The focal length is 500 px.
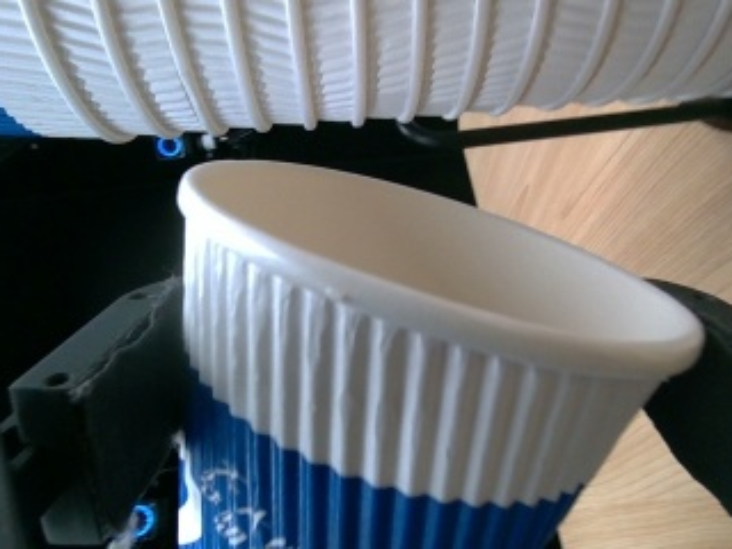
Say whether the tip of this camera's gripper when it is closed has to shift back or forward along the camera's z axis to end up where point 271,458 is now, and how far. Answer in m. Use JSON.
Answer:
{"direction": "back", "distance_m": 0.049}

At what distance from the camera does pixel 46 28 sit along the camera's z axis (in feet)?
0.392

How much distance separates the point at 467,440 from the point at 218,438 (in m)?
0.034

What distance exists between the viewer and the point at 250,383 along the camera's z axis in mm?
61

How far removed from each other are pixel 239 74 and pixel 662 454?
0.868 feet

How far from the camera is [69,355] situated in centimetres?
6.5

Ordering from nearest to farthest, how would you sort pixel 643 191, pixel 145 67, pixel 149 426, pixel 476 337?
pixel 476 337 → pixel 149 426 → pixel 145 67 → pixel 643 191

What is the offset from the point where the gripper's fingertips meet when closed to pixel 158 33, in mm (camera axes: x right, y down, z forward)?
(-61, -66, 10)

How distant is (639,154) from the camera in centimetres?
24.7

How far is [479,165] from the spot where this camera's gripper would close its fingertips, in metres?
0.441

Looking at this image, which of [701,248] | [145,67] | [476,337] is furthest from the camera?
[701,248]

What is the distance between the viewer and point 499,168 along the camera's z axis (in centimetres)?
45.7

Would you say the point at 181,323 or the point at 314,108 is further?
the point at 314,108

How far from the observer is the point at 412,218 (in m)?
0.130

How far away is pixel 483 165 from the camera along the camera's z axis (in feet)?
1.672

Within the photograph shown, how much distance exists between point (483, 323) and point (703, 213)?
8.11 inches

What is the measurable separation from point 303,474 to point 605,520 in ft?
1.091

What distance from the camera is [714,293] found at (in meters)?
0.204

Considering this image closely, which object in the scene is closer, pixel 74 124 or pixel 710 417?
pixel 710 417

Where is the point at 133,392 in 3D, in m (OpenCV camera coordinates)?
(-0.032, 0.016, 0.070)

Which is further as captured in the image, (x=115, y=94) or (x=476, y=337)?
(x=115, y=94)

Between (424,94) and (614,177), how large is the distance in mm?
174

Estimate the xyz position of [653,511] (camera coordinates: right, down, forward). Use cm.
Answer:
(15.4, 12.7, 26.4)

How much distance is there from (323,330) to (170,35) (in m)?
0.104

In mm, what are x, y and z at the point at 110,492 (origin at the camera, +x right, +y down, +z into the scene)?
(-34, 29, 66)

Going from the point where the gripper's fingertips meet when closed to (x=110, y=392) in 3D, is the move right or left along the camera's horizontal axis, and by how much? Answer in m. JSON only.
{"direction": "left", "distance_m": 0.043}

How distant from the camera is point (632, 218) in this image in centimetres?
25.9
